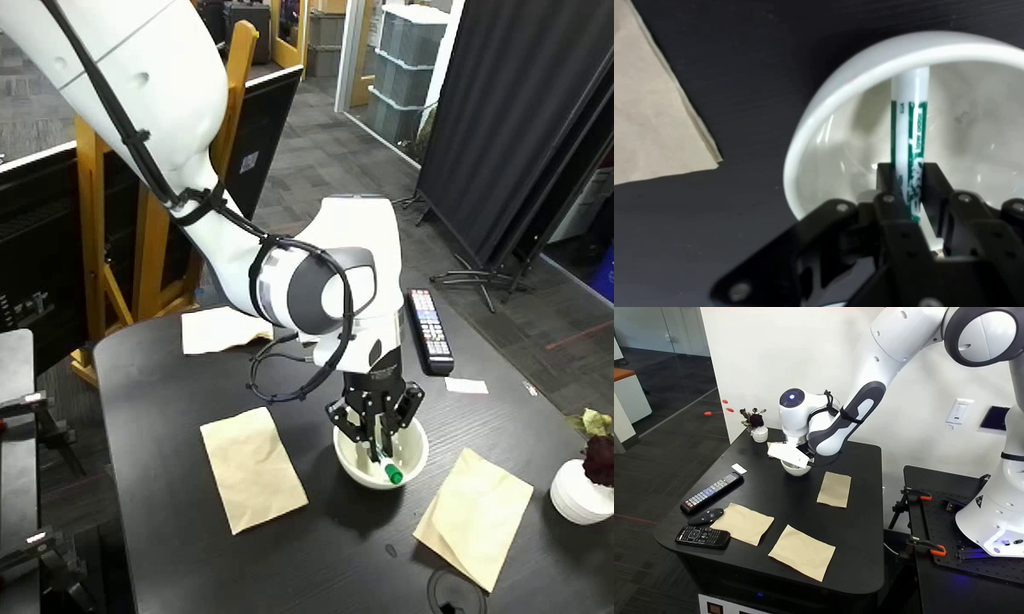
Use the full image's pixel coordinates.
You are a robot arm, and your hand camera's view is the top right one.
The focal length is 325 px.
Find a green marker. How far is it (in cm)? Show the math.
Position in the image: (911, 134)
Endpoints: (891, 142), (924, 144)
Apparent span = √((924 - 891)² + (144 - 142)²) = 33 px
Actual span ≈ 1.5 cm
Distance from the camera = focal length · actual span / apparent span = 325 · 1.5 / 33 = 14.8 cm
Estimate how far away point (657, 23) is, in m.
0.14
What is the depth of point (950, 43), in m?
0.10
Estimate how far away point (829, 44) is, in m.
0.16
